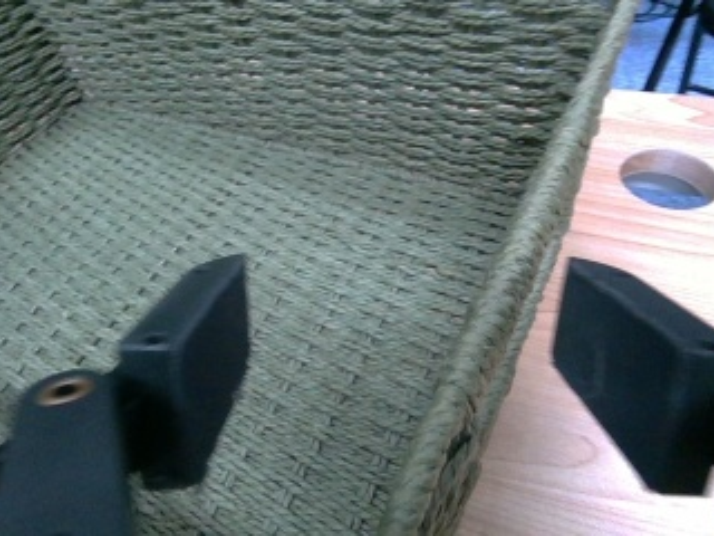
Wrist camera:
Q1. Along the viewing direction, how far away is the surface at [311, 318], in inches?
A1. approx. 9.2 in

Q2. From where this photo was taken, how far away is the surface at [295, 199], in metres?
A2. approx. 0.290 m

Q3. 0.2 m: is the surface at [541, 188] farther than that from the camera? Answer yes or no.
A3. no

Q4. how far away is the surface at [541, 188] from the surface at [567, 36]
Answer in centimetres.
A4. approx. 17.4 cm

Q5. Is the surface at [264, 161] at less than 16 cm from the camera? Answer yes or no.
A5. no

